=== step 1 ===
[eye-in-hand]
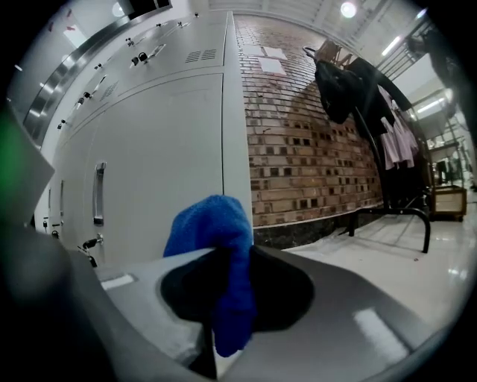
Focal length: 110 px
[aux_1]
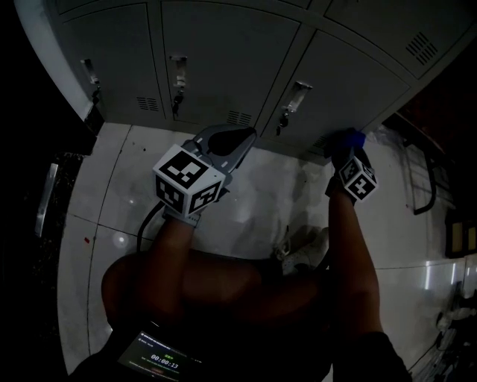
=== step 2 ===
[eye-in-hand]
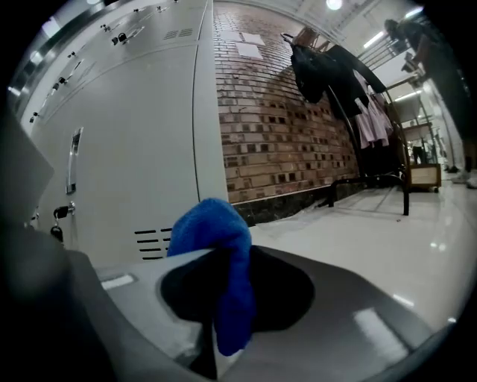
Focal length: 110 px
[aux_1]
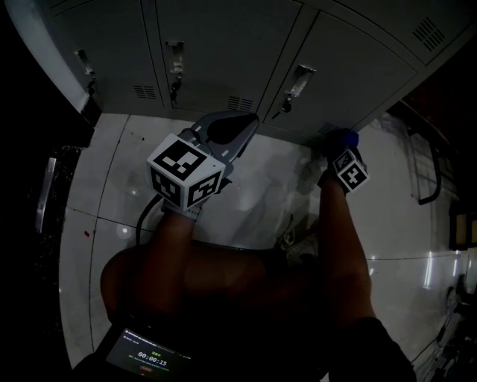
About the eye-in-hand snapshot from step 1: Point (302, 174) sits 58 centimetres from the camera.
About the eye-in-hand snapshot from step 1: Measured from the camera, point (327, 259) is 34 centimetres away.
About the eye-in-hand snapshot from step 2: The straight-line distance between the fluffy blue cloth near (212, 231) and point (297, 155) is 72 centimetres.
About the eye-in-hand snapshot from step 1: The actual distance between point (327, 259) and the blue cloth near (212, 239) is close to 50 centimetres.
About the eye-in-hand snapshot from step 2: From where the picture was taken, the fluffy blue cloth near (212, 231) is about 10 centimetres away.
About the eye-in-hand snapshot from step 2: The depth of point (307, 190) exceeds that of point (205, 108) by 53 centimetres.
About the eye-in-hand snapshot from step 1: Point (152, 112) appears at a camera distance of 13 centimetres.
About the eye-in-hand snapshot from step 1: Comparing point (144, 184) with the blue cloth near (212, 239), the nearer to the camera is the blue cloth near (212, 239).
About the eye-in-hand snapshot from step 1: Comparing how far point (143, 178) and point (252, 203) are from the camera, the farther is point (252, 203).
